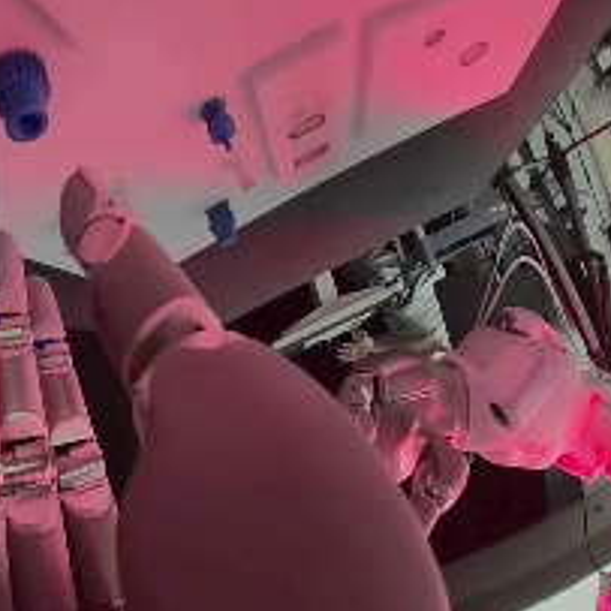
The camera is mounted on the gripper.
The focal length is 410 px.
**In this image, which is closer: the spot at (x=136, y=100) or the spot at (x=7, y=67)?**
the spot at (x=7, y=67)

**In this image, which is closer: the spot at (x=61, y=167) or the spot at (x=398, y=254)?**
the spot at (x=61, y=167)

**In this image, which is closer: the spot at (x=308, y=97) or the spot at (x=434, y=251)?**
the spot at (x=308, y=97)

